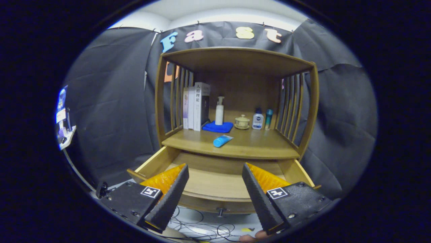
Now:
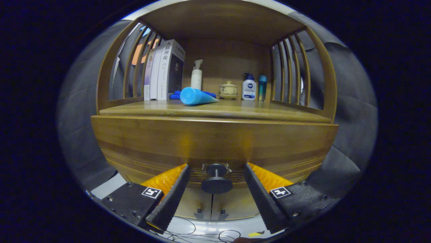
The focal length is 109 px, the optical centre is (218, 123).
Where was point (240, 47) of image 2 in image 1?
[254, 82]
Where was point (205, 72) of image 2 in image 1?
[226, 106]
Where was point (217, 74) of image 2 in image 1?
[235, 107]
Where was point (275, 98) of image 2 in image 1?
[277, 127]
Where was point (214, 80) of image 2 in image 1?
[233, 112]
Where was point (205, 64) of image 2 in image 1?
[226, 99]
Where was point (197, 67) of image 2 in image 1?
[220, 103]
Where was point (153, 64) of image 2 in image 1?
[188, 103]
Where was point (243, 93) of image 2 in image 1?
[253, 124]
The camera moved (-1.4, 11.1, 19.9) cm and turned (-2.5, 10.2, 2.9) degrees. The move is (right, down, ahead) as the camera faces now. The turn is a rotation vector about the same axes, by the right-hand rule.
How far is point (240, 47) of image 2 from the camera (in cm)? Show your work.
Same point in image 1: (254, 82)
Lens distortion: too large to triangulate
Depth ≈ 38.4 cm
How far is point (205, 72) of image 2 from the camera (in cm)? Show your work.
Same point in image 1: (226, 106)
Lens distortion: too large to triangulate
Depth ≈ 42.9 cm
